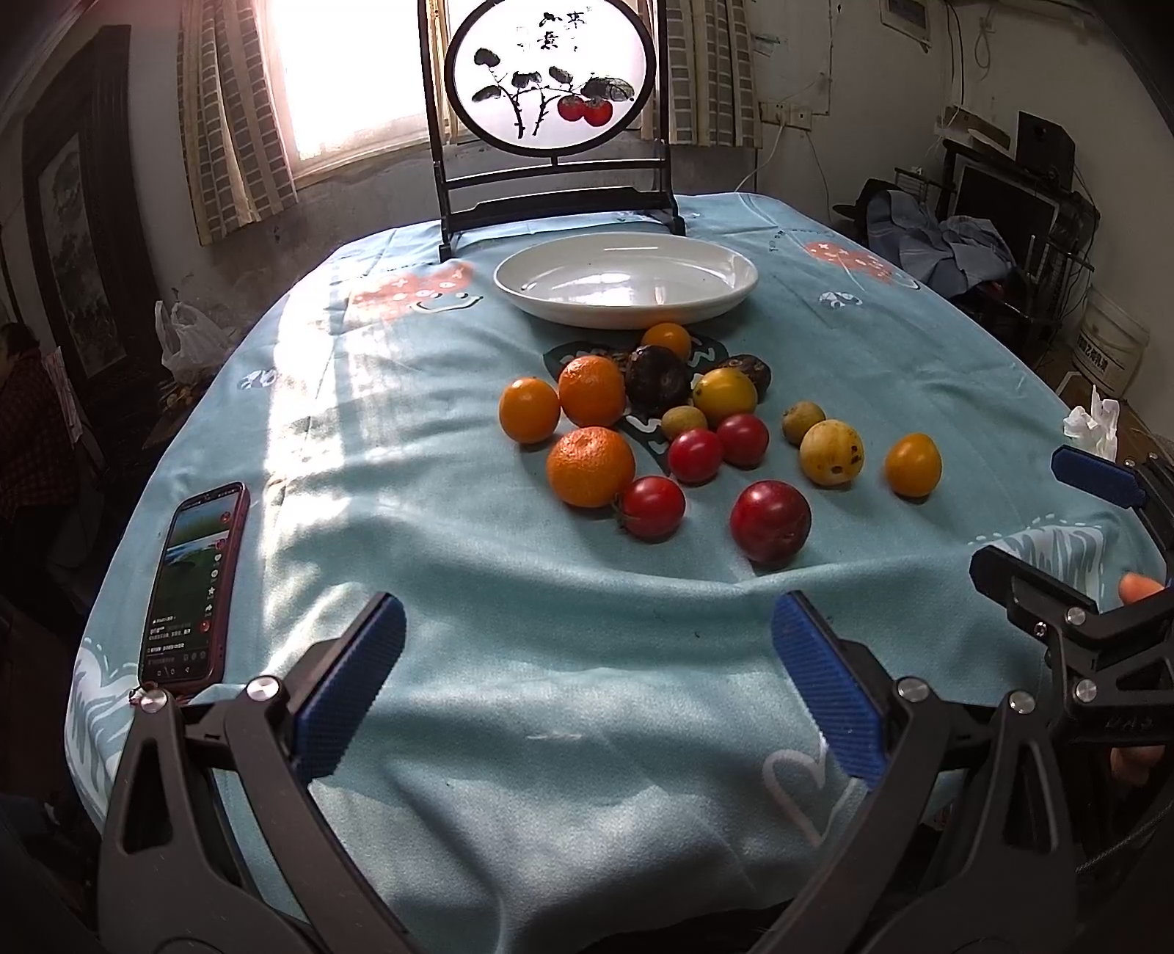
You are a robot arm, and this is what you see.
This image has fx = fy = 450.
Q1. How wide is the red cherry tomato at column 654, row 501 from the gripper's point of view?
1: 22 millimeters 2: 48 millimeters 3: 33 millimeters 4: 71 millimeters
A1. 3

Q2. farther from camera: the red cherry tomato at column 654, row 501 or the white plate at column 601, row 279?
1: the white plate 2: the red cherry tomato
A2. 1

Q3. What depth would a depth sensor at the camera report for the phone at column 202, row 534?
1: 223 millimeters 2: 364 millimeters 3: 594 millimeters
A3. 1

